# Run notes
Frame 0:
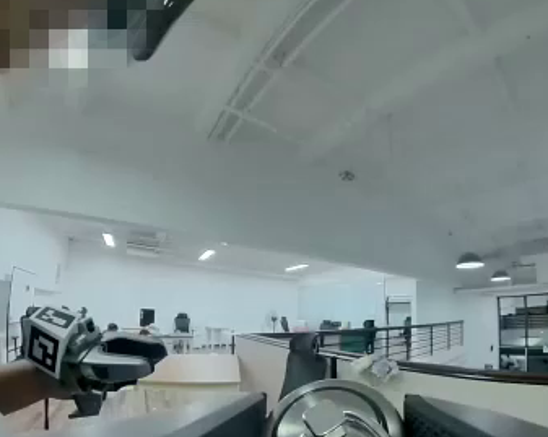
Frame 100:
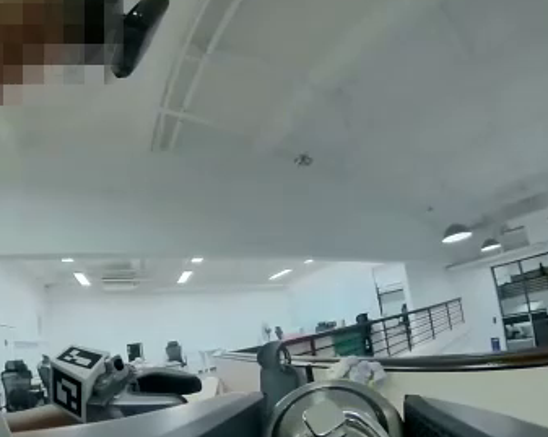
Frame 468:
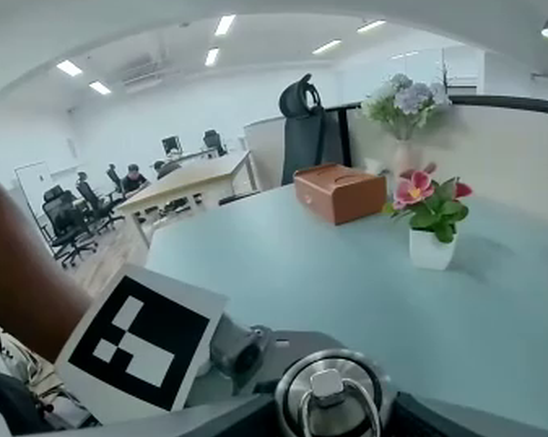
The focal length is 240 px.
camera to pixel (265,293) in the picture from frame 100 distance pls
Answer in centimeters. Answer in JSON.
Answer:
{"value_cm": 565}
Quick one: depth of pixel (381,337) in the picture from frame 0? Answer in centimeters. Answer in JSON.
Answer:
{"value_cm": 397}
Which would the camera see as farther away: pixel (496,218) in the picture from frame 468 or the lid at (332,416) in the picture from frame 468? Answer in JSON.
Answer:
{"value": "pixel (496,218) in the picture from frame 468"}
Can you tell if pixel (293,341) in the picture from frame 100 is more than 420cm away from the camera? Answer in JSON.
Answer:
{"value": false}
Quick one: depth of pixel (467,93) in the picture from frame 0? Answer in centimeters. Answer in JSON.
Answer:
{"value_cm": 204}
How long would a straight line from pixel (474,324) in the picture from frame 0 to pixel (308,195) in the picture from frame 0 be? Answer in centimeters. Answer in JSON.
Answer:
{"value_cm": 579}
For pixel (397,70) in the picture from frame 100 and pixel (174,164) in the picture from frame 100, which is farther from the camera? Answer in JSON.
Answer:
{"value": "pixel (174,164) in the picture from frame 100"}
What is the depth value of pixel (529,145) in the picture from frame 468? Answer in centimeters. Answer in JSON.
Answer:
{"value_cm": 36}
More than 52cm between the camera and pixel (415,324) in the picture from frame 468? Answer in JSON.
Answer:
{"value": false}
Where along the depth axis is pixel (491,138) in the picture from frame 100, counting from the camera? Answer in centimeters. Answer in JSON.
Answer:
{"value_cm": 275}
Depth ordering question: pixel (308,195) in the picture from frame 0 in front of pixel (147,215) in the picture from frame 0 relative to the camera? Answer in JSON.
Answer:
{"value": false}
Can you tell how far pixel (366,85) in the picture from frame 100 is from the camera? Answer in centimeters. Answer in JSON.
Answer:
{"value_cm": 247}
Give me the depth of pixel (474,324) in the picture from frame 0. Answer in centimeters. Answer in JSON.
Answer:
{"value_cm": 469}
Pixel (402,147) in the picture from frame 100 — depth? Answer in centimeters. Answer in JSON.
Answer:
{"value_cm": 322}
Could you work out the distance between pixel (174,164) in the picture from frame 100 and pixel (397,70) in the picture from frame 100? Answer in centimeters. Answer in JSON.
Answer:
{"value_cm": 263}
